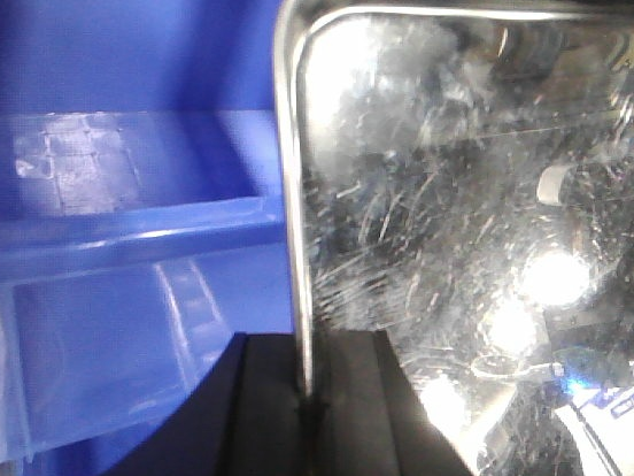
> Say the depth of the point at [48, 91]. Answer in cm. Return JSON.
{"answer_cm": 43.0}
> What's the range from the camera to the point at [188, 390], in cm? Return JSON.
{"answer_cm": 25.6}
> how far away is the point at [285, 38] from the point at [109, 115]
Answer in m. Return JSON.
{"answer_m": 0.379}
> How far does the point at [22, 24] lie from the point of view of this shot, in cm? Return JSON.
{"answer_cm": 37.7}
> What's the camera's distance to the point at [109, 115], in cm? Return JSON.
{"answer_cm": 47.4}
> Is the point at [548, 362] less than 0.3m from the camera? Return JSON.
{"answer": true}
